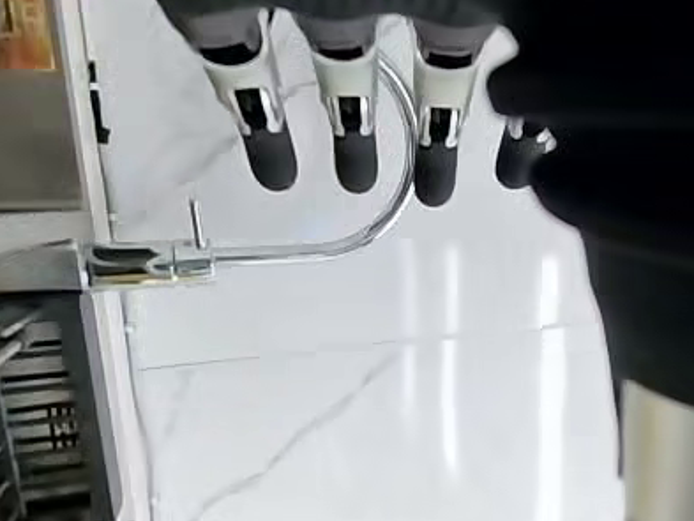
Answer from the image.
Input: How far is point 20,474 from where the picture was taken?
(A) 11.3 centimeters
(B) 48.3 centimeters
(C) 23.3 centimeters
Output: B
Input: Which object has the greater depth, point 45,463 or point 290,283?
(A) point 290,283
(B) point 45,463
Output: A
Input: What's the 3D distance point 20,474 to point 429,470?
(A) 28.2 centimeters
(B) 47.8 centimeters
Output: B
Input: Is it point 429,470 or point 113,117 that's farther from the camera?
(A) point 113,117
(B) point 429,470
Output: B
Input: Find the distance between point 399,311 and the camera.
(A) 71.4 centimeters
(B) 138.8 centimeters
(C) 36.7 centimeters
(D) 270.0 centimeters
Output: A
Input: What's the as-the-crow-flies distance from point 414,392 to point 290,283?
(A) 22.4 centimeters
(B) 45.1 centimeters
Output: A
